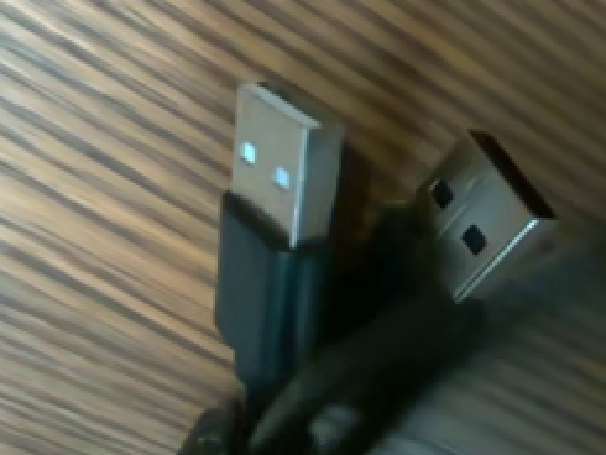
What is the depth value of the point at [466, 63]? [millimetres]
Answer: Its depth is about 88 millimetres.
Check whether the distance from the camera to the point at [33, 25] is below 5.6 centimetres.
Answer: Nope
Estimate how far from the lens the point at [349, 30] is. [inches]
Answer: About 3.3 inches from the camera.
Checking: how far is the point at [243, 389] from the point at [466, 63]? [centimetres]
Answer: Roughly 4.7 centimetres.
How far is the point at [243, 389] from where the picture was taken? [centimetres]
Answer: 10.0 centimetres from the camera.
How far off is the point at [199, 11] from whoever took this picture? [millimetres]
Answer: Its depth is about 82 millimetres.
